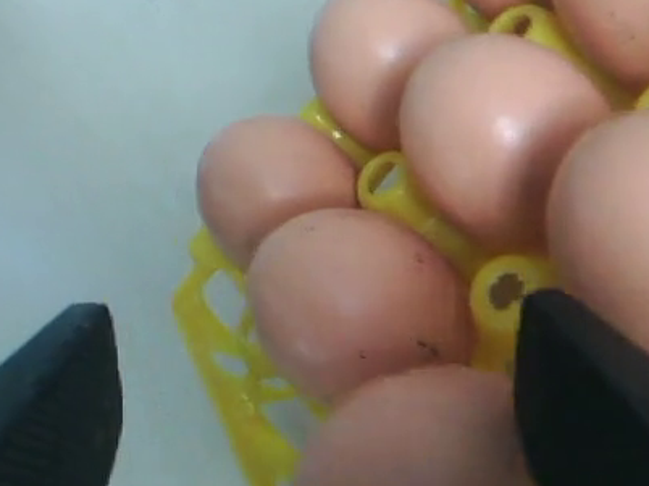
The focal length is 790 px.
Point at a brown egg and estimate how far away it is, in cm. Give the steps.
Position in the image: (359, 302)
Edge pixels: (257, 323), (453, 270)
Apparent span = √((453 - 257)² + (323 - 270)²) = 203 px
True span ≈ 4.2 cm
Depth = focal length · true span / apparent span = 790 · 4.2 / 203 = 16.3 cm
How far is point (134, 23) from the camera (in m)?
0.473
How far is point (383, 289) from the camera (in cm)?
15.7
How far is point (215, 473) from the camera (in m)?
0.243
